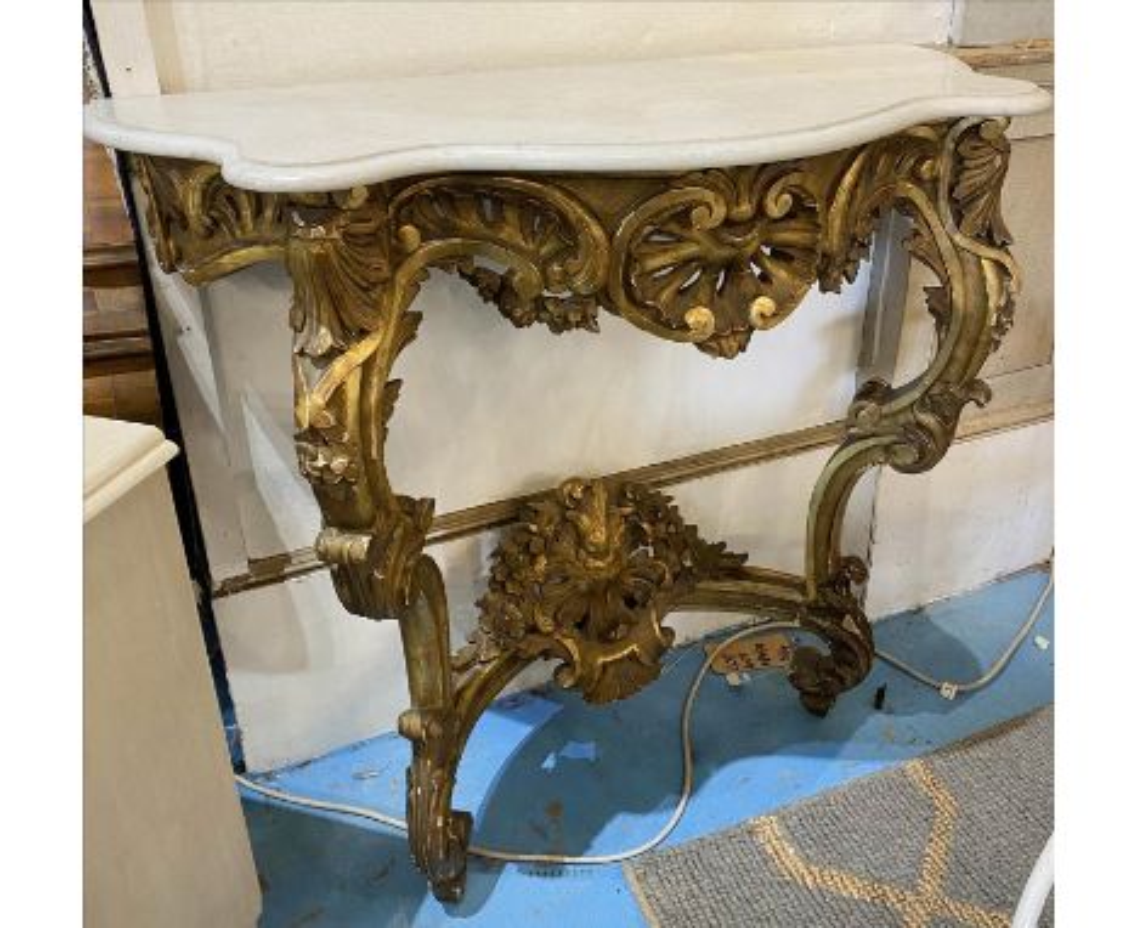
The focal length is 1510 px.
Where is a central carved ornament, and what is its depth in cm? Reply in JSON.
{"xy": [594, 584], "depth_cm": 215.6}
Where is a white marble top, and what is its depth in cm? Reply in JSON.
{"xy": [559, 112], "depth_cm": 170.3}
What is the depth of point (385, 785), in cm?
226.7
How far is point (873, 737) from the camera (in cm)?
236.2
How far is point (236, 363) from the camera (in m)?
2.041
